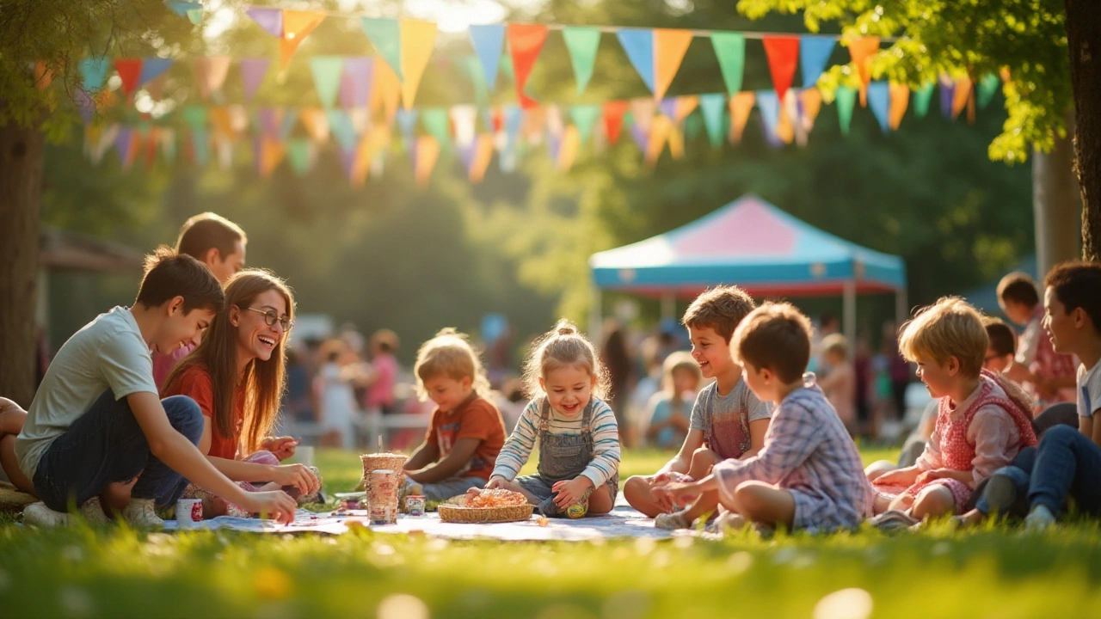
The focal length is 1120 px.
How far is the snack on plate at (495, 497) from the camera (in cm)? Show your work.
Opposite edges: (464, 501), (526, 498)
True size ≈ 26.6 cm
Apparent size = √((526 − 464)² + (501 − 498)²) = 62 px
Distance from the camera = focal length × true size / apparent size = 1120 × 26.6 / 62 = 480.5 cm
